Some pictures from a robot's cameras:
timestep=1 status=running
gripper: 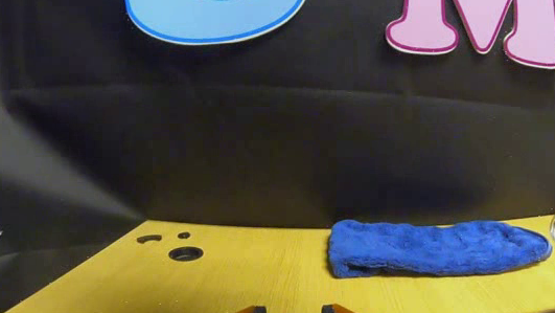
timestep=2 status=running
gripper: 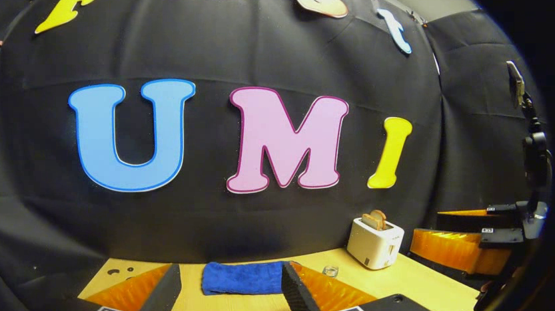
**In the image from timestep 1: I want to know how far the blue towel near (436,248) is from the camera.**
The blue towel near (436,248) has a depth from the camera of 422 millimetres.

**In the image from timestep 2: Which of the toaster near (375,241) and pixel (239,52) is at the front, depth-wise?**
Between the toaster near (375,241) and pixel (239,52), the one more in the foreground is pixel (239,52).

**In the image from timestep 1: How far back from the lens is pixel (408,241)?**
Relative to the camera, pixel (408,241) sits at a depth of 454 millimetres.

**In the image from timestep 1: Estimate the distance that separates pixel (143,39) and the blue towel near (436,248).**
A string stretched from pixel (143,39) to the blue towel near (436,248) would measure 548 millimetres.

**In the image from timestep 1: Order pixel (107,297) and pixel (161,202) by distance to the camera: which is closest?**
Between pixel (107,297) and pixel (161,202), the one more in the foreground is pixel (107,297).

